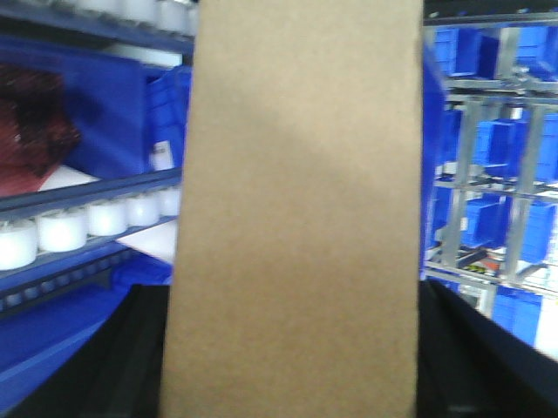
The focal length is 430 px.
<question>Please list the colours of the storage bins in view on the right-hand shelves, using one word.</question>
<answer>Blue</answer>
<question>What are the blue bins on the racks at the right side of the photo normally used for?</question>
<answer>Storing and organising items</answer>
<question>Measure how far the point near (296,210) and the spot at pixel (104,372) are from each other.</question>
<answer>4.7 cm.</answer>
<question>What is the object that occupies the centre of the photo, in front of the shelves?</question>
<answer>It is a plain tan object with a smooth surface, seen close to the camera.</answer>
<question>For my depth test, please say which of the spot at pixel (19,202) and the spot at pixel (391,293) is the farther object.</question>
<answer>The spot at pixel (19,202).</answer>
<question>distance camera the point near (296,210)</question>
<answer>9.0 cm.</answer>
